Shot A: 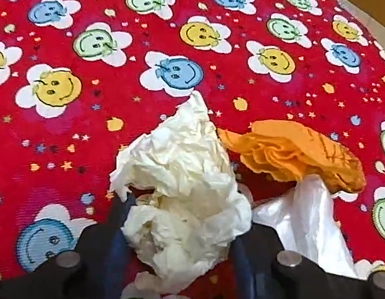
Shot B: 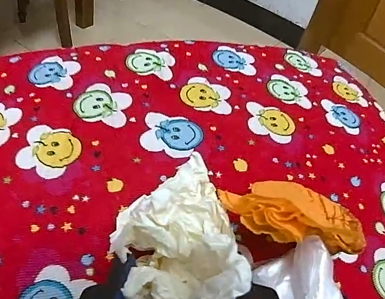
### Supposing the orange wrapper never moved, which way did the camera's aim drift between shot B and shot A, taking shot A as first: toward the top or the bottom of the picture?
the top

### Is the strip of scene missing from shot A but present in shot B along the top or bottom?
top

